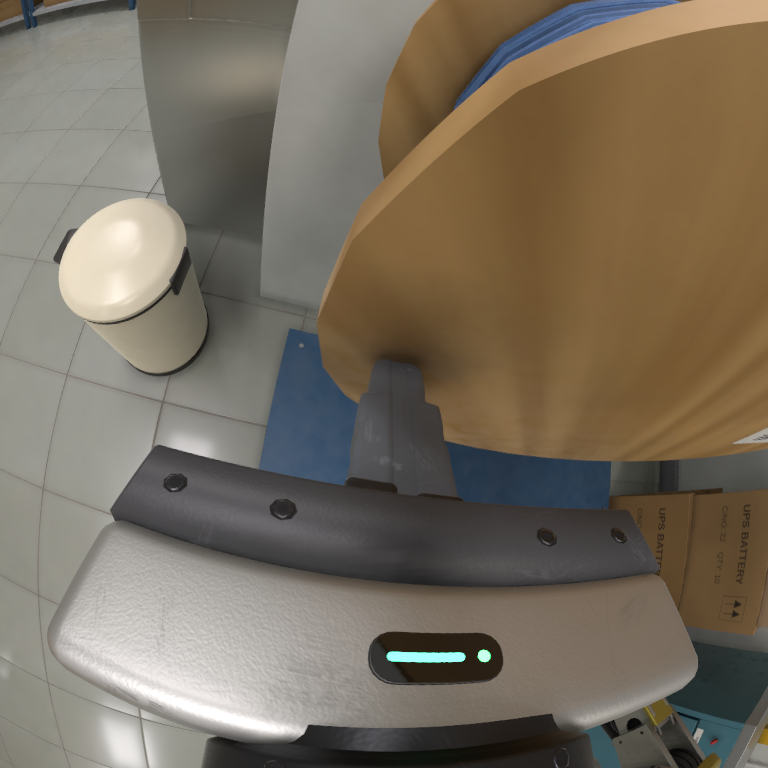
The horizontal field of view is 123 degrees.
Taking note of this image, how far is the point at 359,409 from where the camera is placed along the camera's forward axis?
111mm

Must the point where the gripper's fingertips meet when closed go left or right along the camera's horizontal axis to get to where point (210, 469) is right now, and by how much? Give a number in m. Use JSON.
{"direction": "left", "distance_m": 0.037}

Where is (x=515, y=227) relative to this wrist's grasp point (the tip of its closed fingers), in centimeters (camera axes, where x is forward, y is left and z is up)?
(-8.9, -2.2, 3.1)

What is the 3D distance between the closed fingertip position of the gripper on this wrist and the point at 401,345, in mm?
25

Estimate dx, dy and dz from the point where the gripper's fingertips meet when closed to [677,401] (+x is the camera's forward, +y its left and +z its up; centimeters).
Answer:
(-1.4, -14.5, -1.0)

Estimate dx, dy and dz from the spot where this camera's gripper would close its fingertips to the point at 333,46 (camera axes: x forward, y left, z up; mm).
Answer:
(117, 61, 376)

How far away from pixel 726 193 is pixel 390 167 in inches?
9.96

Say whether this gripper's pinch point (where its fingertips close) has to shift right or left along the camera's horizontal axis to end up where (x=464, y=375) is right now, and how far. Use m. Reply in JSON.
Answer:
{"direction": "right", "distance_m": 0.031}

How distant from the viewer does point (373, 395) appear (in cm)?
11.9

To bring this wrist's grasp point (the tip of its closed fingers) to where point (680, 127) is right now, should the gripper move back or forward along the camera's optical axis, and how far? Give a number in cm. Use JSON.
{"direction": "back", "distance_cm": 12.2}

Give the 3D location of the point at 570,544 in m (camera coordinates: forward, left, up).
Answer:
(0.060, -0.037, -0.032)

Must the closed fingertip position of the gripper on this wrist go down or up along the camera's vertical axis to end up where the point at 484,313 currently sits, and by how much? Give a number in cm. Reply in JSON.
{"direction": "up", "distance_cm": 2.0}

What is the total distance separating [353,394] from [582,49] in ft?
0.643

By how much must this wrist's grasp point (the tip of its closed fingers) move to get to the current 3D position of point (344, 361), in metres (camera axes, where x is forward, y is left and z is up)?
(0.004, 0.022, 0.009)

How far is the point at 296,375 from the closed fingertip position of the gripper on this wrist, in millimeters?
727

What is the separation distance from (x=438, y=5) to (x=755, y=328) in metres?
0.211

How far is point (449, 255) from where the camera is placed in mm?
77

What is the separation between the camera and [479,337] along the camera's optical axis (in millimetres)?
115

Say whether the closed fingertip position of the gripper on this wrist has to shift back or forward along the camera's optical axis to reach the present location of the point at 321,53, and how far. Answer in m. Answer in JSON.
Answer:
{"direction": "forward", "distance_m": 0.127}

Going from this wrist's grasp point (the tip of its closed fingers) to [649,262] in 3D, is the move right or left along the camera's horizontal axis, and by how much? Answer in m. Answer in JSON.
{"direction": "right", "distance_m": 0.055}
